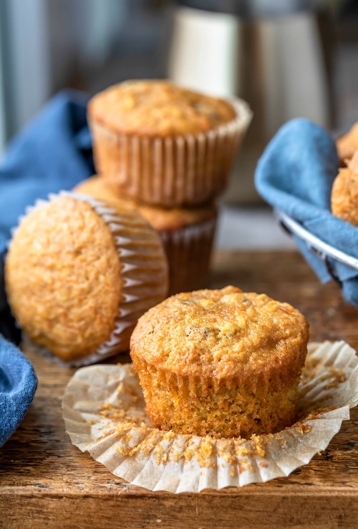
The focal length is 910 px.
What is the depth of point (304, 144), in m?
0.452
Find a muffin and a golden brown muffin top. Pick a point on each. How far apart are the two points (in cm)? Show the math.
Muffin: at (221, 362), depth ≈ 36.1 cm
Golden brown muffin top: at (219, 334), depth ≈ 37.0 cm
Offset in the image plane ≈ 1.1 cm
Depth offset = 37.0 - 36.1 = 0.9 cm
Total distance = √(offset in the image plane² + depth offset²) = √(1.1² + 0.9²) = 1.4 cm
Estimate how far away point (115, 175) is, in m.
0.536
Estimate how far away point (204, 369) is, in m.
0.361
